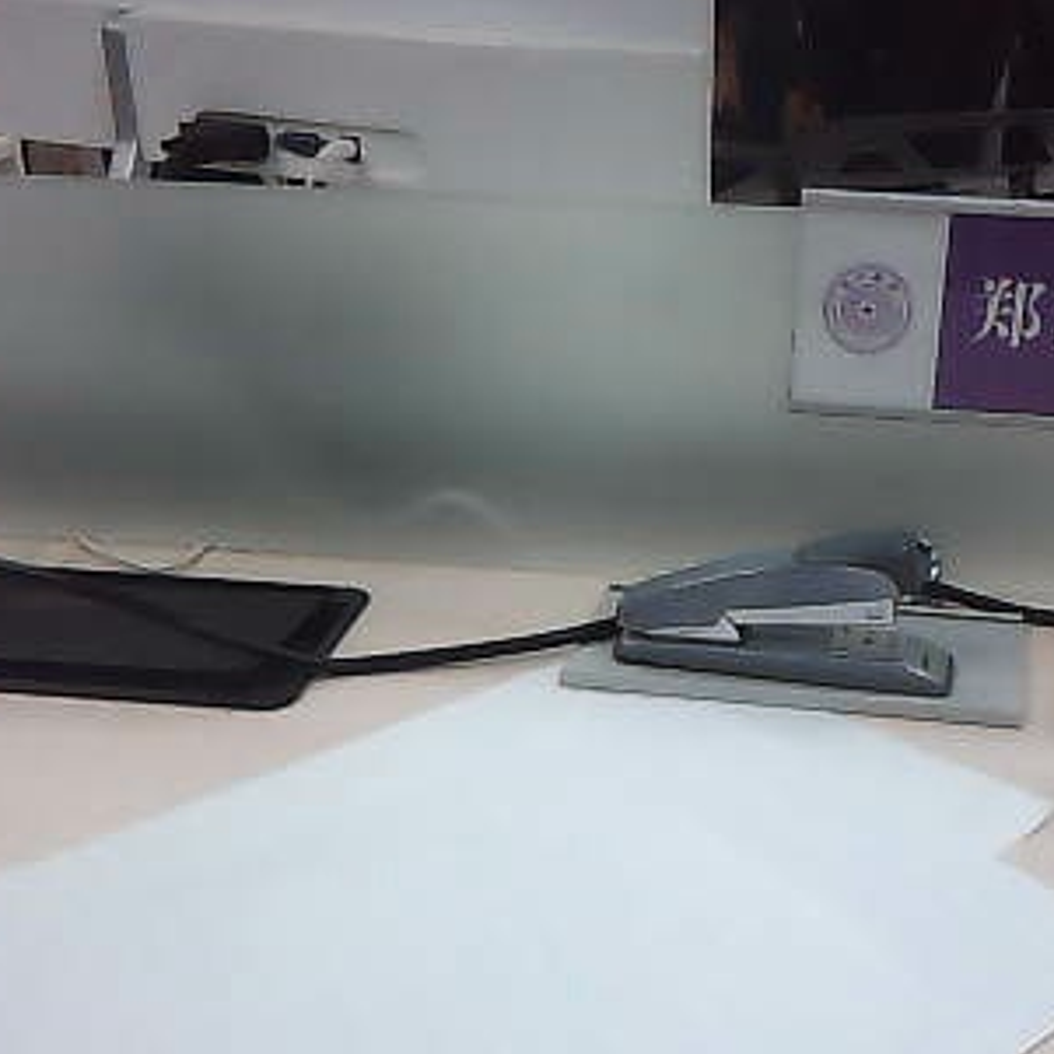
If the image were mirrored left to right before planning, on which side, right or left, would the grey stapler appear?
=> Left
If this photo were printed and then turned round through a full circle, which side would the grey stapler be on, left or right?
=> Right
